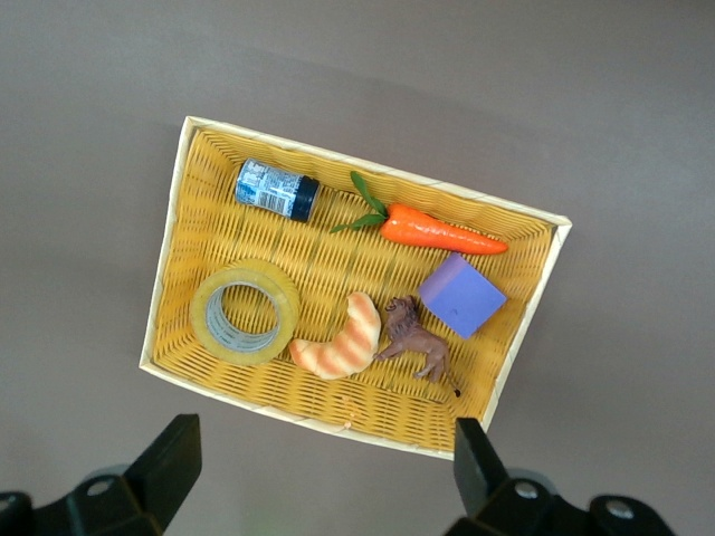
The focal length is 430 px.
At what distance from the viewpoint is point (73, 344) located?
532 millimetres

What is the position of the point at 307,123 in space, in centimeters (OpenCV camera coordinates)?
(-5.7, -16.0, 47.1)

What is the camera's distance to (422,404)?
0.523 m

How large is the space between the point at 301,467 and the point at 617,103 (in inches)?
22.45

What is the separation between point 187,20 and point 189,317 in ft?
1.070

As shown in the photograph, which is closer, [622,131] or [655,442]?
[622,131]

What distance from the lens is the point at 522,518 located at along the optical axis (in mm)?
94

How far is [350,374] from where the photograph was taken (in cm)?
49.5

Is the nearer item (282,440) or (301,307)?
(301,307)

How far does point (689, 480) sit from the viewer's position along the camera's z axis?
54.6cm

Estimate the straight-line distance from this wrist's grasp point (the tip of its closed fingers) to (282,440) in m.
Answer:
0.431

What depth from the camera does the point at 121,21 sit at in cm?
45.3

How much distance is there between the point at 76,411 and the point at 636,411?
0.707 metres

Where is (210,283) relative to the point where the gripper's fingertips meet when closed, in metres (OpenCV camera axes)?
(-0.147, -0.046, 0.290)

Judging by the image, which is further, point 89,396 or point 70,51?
point 89,396

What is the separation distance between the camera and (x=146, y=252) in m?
0.505

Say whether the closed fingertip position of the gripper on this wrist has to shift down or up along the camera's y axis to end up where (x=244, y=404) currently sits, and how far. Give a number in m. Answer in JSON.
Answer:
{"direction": "down", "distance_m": 0.088}

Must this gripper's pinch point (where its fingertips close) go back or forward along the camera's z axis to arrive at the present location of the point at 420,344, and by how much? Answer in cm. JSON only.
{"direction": "forward", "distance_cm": 32.3}

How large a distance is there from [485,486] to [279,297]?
0.362 m

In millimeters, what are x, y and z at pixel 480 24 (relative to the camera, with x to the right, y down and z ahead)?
(125, -256, 446)

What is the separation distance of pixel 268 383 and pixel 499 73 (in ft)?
1.402

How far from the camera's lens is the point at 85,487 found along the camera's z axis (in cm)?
10.4

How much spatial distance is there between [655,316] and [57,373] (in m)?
0.734

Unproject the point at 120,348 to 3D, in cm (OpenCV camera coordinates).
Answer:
(-29.8, 9.8, 53.2)

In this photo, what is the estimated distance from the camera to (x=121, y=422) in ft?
1.814
